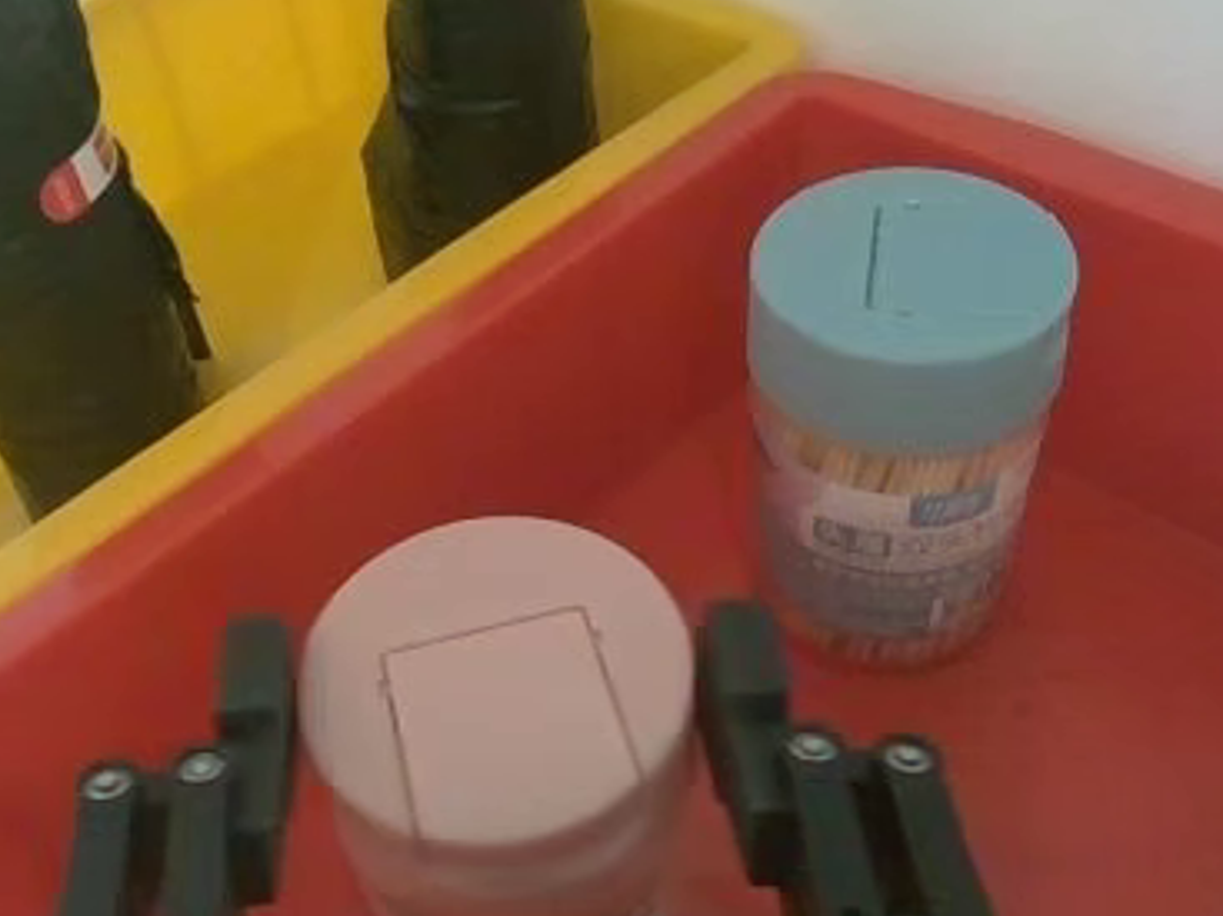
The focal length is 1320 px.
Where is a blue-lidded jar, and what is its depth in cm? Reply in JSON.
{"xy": [911, 288], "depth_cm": 20.1}
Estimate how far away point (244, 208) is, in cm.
38.8
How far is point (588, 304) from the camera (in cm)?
25.0
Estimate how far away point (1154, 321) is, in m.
0.235
